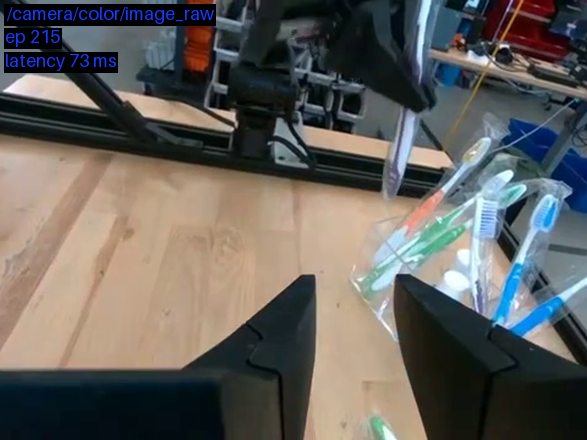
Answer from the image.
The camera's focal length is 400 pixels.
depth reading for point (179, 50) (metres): 2.40
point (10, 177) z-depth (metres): 0.45
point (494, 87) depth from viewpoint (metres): 4.35
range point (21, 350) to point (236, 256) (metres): 0.20
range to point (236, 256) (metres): 0.42
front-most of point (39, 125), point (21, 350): point (21, 350)
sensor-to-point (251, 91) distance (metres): 0.49
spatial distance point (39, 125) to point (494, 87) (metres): 4.86
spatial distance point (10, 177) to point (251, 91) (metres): 0.28
